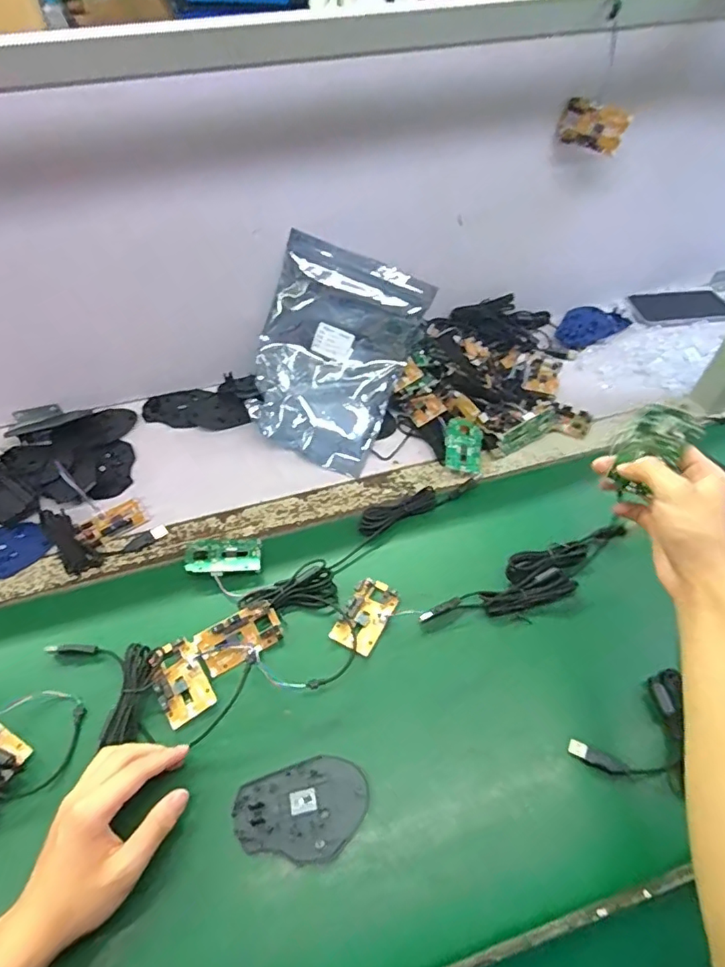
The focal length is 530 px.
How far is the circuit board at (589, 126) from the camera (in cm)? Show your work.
Opposite edges: (559, 116), (624, 133)
Real size ≈ 8.1 cm
Apparent size = √((624 − 559)² + (133 − 116)²) = 67 px
Depth = focal length × real size / apparent size = 530 × 8.1 / 67 = 64.1 cm
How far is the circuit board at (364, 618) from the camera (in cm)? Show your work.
Opposite edges: (383, 582), (345, 648)
Real size ≈ 7.7 cm
Apparent size = √((383 − 345)² + (648 − 582)²) = 76 px
Depth = focal length × real size / apparent size = 530 × 7.7 / 76 = 53.7 cm
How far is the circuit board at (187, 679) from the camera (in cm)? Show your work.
Opposite edges: (162, 646), (195, 718)
Real size ≈ 7.4 cm
Apparent size = √((195 − 162)² + (718 − 646)²) = 79 px
Depth = focal length × real size / apparent size = 530 × 7.4 / 79 = 49.6 cm
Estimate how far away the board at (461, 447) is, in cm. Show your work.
Opposite edges: (463, 418), (463, 474)
Real size ≈ 7.0 cm
Apparent size = 474 − 418 = 56 px
Depth = focal length × real size / apparent size = 530 × 7.0 / 56 = 66.2 cm
